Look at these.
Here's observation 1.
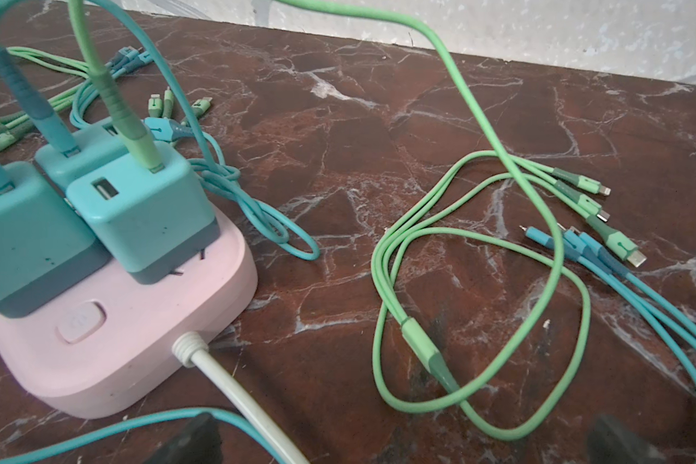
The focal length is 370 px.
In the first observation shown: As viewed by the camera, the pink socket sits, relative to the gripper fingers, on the left.
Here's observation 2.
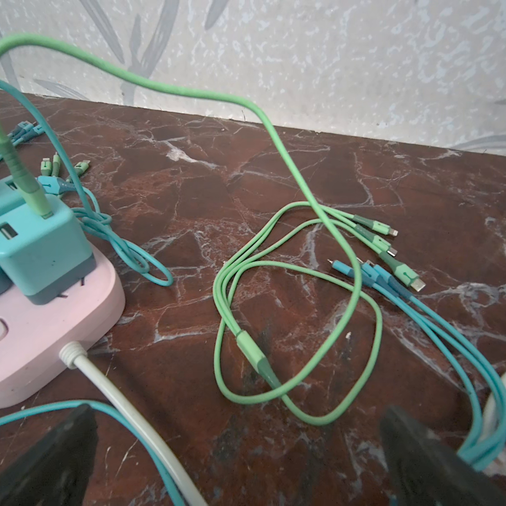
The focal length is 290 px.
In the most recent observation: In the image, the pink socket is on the left.
